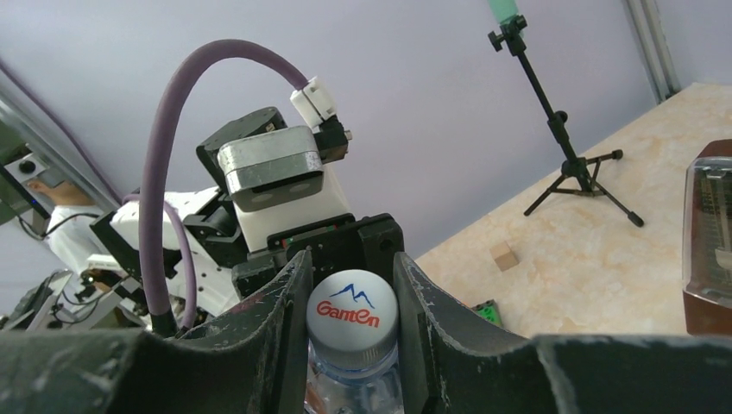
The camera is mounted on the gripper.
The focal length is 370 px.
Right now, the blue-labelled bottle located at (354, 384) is 5 centimeters from the gripper tips.
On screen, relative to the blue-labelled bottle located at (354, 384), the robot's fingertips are higher.
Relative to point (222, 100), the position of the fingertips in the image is lower.
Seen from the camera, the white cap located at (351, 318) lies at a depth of 11 centimeters.
